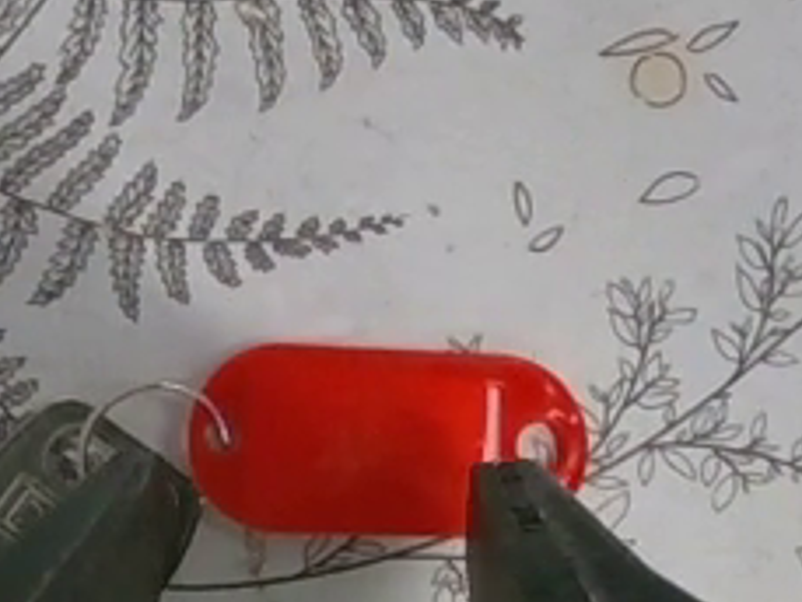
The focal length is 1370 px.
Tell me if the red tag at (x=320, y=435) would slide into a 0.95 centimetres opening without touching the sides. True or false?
False.

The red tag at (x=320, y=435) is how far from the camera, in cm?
Maybe 15.9 centimetres.

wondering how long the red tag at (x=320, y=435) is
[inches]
close to 1.9 inches

